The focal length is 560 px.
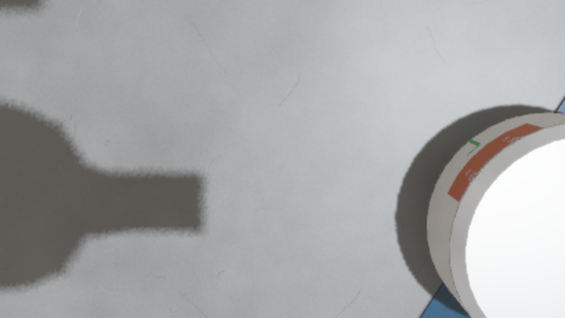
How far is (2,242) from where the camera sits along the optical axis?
22.6 centimetres

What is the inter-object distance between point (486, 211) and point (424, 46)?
66mm

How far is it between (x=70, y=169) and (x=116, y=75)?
0.043 metres

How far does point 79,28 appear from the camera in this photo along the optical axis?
21.1cm

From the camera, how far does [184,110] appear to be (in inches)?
8.61

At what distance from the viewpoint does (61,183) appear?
8.74 inches

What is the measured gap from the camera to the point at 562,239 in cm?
19.6

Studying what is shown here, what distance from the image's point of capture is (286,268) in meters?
0.233

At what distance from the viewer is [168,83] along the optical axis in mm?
216

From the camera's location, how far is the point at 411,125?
22.4 cm

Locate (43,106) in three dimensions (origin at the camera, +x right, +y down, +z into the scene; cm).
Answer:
(-9.5, -2.0, 21.6)

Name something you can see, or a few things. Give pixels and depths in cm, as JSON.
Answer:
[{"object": "can", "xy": [558, 237], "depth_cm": 19.6}]

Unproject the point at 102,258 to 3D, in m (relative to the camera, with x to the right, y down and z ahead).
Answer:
(-0.074, 0.041, 0.229)

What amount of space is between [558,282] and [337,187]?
8.1cm

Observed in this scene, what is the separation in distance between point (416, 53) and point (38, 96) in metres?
0.148
